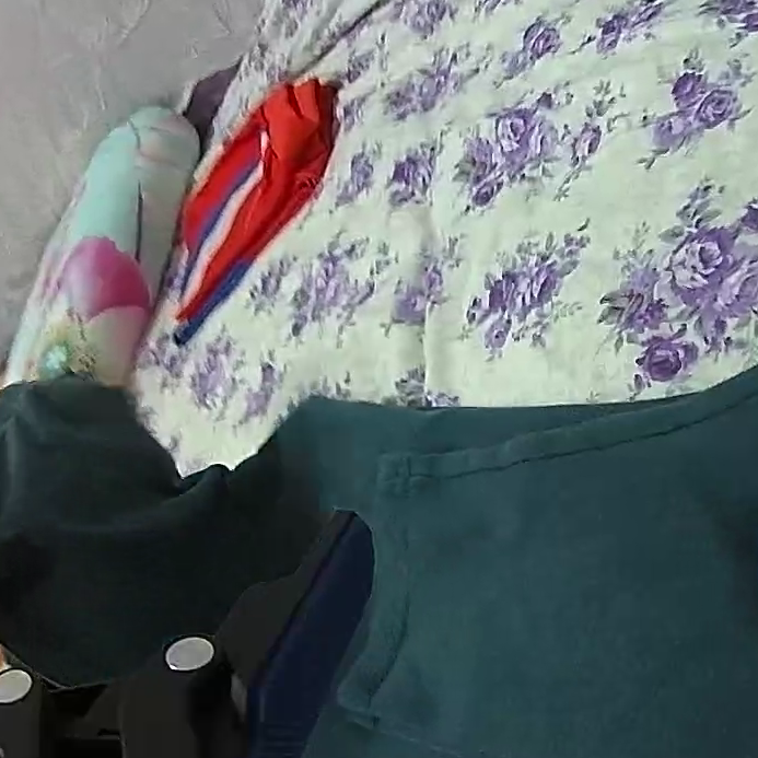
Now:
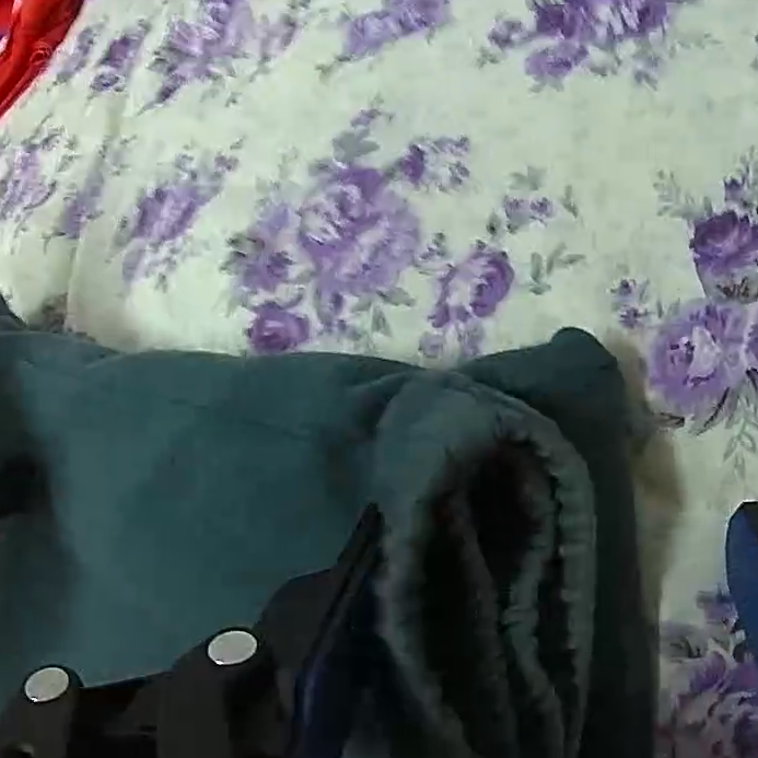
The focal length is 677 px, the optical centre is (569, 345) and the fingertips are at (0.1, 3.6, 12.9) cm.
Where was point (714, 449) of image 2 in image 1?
out of view
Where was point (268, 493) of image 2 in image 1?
[717, 478]
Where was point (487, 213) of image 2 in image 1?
out of view
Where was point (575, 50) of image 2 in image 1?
out of view
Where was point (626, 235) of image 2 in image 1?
out of view
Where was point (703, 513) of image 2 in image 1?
out of view
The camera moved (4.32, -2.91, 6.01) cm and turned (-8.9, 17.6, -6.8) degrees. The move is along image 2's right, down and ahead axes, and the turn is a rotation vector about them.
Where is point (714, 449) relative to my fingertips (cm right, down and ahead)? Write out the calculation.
Same point in image 1: out of view, so can't triangulate
Depth by eye ~ 12.6 cm
Right of the camera = (x - centre x) * depth / focal length = (714 - 569) * 12.6 / 677 = 2.7 cm
Down from the camera = (y - centre y) * depth / focal length = (449 - 345) * 12.6 / 677 = 1.9 cm
Offset = (right, down, depth) - fingertips = (2.7, 1.9, 12.6) - (0.1, 3.6, 12.9) = (2.6, -1.7, -0.3) cm
Between the fingers? maybe
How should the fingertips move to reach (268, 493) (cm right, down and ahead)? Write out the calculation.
Same point in image 1: (717, 478)
Lens distortion: too large to triangulate
Depth by eye ~ 12.1 cm
Right of the camera ~ -5.9 cm
Down from the camera ~ 2.9 cm
Offset = (right, down, depth) - fingertips = (-5.9, 2.9, 12.1) - (0.1, 3.6, 12.9) = (-6.0, -0.7, -0.8) cm
Between the fingers? no
